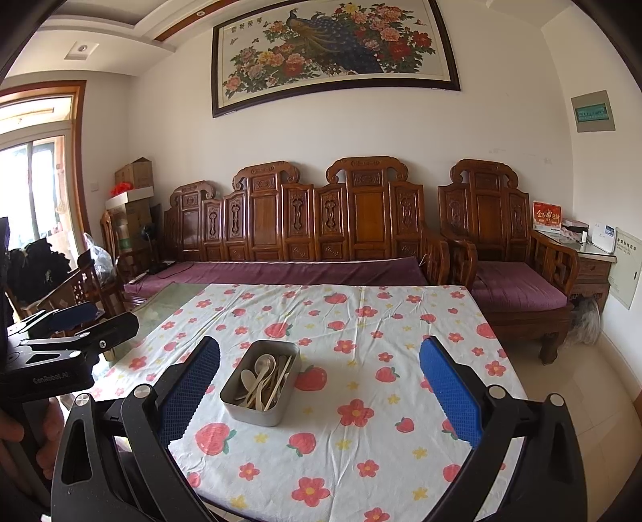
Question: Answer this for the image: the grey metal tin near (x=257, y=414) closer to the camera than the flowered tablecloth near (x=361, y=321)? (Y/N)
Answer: Y

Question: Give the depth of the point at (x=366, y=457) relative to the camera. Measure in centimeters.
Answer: about 32.0 centimetres

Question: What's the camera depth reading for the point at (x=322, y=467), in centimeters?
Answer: about 31.0 centimetres

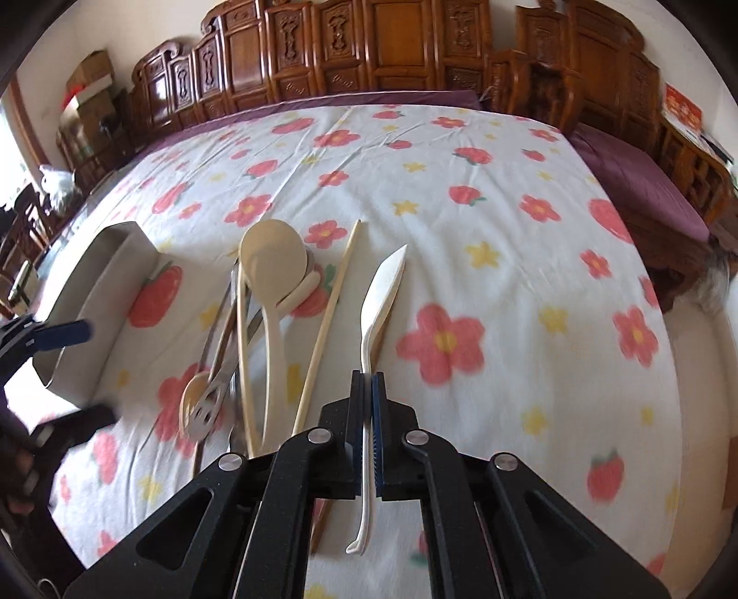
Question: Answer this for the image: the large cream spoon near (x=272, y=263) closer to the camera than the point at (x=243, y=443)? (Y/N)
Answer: N

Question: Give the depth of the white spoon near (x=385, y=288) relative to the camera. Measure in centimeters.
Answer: about 17.4 centimetres

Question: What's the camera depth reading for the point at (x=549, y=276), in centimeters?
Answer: about 19.0 centimetres

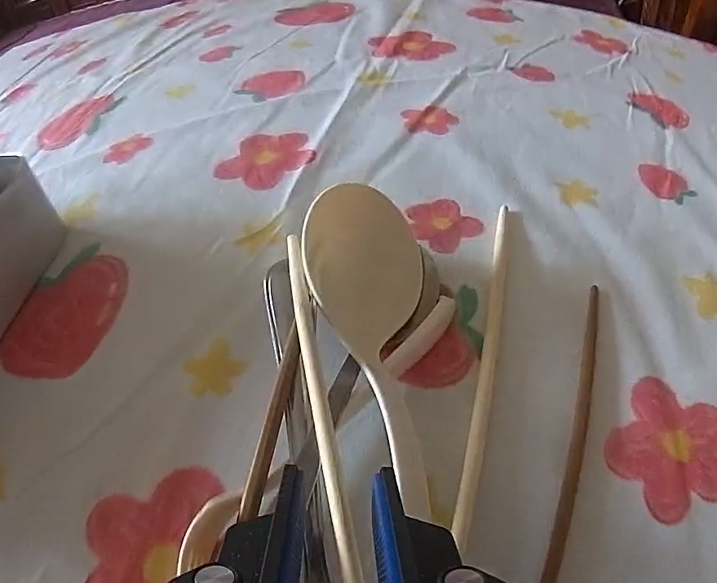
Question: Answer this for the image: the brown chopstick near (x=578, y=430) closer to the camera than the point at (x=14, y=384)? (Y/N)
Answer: Y

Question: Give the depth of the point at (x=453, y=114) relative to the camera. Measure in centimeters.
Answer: about 29.2 centimetres

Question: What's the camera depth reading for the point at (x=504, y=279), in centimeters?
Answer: about 20.3 centimetres

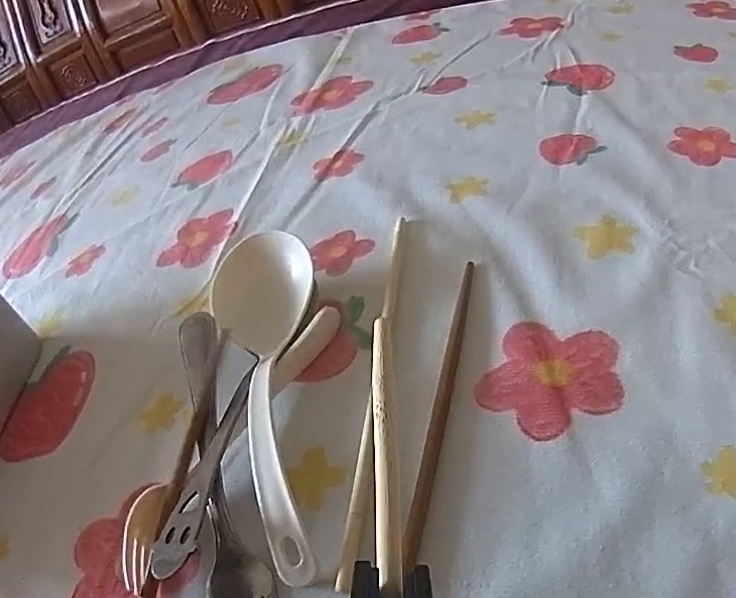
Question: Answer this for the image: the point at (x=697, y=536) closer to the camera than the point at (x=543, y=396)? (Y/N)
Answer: Y

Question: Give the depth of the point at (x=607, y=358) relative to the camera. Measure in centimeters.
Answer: about 22.2 centimetres

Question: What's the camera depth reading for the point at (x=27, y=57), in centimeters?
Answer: about 142.4 centimetres

